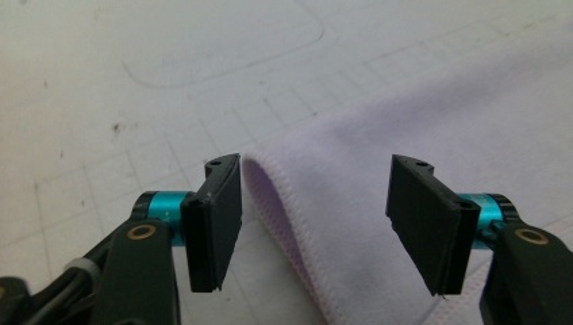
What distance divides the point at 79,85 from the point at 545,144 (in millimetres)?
277

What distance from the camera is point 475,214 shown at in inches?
2.61

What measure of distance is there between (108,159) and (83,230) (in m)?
0.037

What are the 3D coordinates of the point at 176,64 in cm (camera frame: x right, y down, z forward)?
(-7.0, -6.2, 18.6)

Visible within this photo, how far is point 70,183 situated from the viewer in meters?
0.133

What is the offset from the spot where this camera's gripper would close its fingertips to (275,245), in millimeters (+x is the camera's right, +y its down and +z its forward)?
(-15, 28, 11)

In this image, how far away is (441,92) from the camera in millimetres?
180

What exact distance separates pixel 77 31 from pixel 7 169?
4.41 inches

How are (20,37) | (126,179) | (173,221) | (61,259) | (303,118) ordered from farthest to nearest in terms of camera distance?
1. (20,37)
2. (303,118)
3. (126,179)
4. (61,259)
5. (173,221)

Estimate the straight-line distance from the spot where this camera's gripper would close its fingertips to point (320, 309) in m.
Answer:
0.044

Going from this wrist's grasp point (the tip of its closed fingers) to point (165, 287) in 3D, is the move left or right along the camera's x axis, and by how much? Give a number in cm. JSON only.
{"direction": "left", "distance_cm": 3.1}

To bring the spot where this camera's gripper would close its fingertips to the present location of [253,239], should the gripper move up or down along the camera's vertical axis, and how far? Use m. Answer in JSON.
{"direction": "down", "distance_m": 0.025}

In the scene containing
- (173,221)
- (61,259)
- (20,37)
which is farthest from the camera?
(20,37)

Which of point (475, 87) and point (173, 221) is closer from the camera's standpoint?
point (173, 221)

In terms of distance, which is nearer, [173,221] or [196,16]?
[173,221]

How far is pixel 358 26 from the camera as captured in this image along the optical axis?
231mm

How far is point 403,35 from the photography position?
229 millimetres

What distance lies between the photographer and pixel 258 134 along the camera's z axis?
6.24 inches

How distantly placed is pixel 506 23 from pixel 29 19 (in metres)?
0.375

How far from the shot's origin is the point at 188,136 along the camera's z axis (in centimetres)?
15.4

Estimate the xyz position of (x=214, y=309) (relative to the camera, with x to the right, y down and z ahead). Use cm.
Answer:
(-2.7, 5.5, 10.9)

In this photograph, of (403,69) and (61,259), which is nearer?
(61,259)

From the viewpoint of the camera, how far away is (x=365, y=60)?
206mm

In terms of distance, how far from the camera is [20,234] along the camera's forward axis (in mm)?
118

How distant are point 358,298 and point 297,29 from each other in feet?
0.632

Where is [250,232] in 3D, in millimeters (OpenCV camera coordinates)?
(-16, 30, 127)

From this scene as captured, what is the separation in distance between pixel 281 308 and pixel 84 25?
0.735ft
